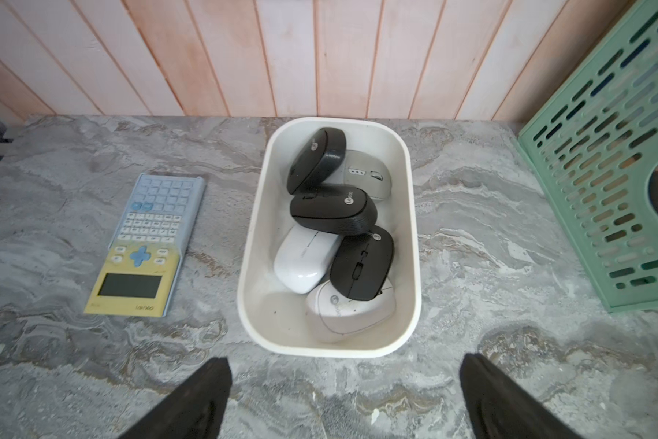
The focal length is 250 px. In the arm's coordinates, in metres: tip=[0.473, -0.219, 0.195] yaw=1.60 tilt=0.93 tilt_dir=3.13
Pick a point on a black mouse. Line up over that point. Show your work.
Black mouse: pixel (362, 261)
Where the gripper would land: (334, 357)
Gap right in the image ~ 0.026 m
Gap up in the image ~ 0.083 m
Image right, in the arm's axes = (cos(yaw), sin(yaw)) = (cos(1.60), sin(1.60)) = (-0.029, 1.000)
Image up, in the arm's axes = (-sin(yaw), cos(yaw)) = (-1.000, -0.029)
Move = gap right * image right + gap up * image up = 0.026 * (-0.029, 1.000) + 0.083 * (-1.000, -0.029) = (-0.084, 0.024) m
Goal = tip + move = (0.473, -0.219) + (-0.084, 0.024) = (0.389, -0.195) m
Distance to move = sqrt((-0.084)**2 + 0.024**2) = 0.087 m
Lined up before the move (within 0.02 m)? 0.087 >= 0.02, so no
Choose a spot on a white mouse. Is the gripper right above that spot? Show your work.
White mouse: pixel (308, 247)
Where the gripper would land: (334, 357)
Gap right in the image ~ -0.031 m
Gap up in the image ~ 0.102 m
Image right, in the arm's axes = (cos(yaw), sin(yaw)) = (cos(1.60), sin(1.60)) = (-0.029, 1.000)
Image up, in the arm's axes = (-sin(yaw), cos(yaw)) = (-1.000, -0.029)
Move = gap right * image right + gap up * image up = -0.031 * (-0.029, 1.000) + 0.102 * (-1.000, -0.029) = (-0.101, -0.034) m
Goal = tip + move = (0.473, -0.219) + (-0.101, -0.034) = (0.372, -0.253) m
Distance to move = sqrt((-0.101)**2 + (-0.034)**2) = 0.107 m
Lined up (within 0.02 m)? 0.107 >= 0.02, so no
